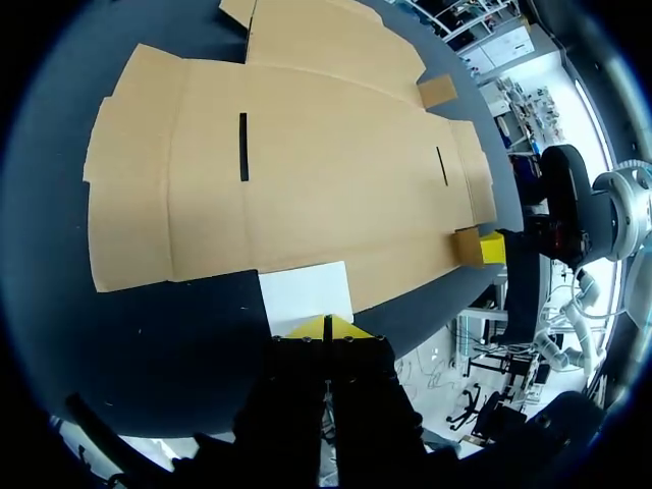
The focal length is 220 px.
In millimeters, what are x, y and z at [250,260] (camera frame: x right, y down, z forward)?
(-38, 10, 100)

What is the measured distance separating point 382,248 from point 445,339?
1.743m

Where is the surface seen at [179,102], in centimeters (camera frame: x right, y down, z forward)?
(-8.5, -7.9, 8.3)

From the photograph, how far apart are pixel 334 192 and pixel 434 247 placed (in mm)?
102

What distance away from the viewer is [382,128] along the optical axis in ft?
0.509

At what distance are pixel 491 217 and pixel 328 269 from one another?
8.74 inches

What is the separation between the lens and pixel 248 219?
10.2 centimetres

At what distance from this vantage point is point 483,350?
111.4 cm

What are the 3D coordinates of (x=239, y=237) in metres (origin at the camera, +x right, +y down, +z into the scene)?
(-0.043, -0.001, 0.099)

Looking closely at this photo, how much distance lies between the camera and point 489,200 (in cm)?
20.6

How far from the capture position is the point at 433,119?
201 mm

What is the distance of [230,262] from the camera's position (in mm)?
95

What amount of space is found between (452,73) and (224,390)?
600mm

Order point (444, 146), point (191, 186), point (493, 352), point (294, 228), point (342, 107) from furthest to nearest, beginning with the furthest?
1. point (493, 352)
2. point (444, 146)
3. point (342, 107)
4. point (294, 228)
5. point (191, 186)

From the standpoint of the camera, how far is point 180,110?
84mm

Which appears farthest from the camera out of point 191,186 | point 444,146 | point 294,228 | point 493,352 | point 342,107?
point 493,352

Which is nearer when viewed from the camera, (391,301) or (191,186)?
(191,186)

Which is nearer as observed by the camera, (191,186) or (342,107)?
(191,186)

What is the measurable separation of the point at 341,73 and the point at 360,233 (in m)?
0.138

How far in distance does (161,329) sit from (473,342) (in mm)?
1775

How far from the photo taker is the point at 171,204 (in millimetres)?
82

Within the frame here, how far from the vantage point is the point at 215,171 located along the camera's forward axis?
0.311ft
